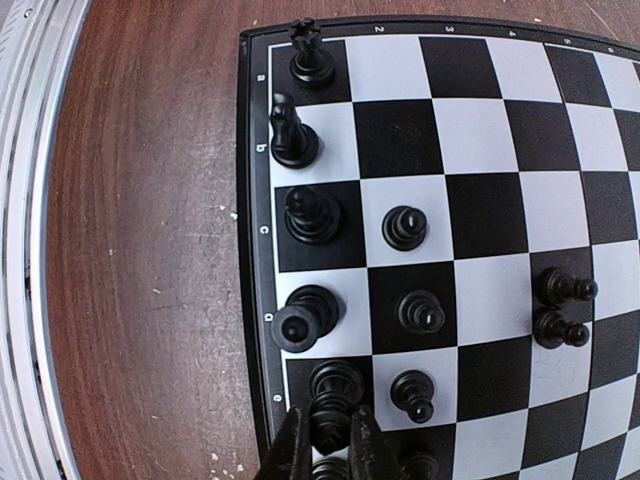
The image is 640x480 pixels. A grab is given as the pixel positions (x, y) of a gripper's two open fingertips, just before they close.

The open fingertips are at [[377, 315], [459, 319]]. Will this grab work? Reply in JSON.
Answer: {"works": true}

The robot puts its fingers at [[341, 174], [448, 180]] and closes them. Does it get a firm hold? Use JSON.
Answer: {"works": false, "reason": "misses"}

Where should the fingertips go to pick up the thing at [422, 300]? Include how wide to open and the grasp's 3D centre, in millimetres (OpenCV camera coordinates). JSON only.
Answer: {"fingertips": [[388, 354], [450, 269]], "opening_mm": 35, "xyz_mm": [32, 25, 110]}

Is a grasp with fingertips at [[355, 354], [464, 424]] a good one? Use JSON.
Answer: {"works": true}

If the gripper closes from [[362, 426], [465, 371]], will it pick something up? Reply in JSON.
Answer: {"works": true}

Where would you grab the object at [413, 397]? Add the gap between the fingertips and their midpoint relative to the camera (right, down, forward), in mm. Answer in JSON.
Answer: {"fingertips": [[398, 353], [424, 431]], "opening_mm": 33, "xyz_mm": [30, 55, 108]}

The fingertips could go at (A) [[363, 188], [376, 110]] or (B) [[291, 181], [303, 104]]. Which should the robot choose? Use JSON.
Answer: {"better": "B", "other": "misses"}

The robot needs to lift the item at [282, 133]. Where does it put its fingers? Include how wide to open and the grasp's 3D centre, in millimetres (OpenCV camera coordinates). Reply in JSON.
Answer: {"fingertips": [[247, 167], [338, 121]], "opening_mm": 36, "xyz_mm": [-12, -33, 116]}

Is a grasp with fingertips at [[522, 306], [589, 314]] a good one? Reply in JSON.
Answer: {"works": true}

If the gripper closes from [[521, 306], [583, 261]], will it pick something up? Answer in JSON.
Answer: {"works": true}

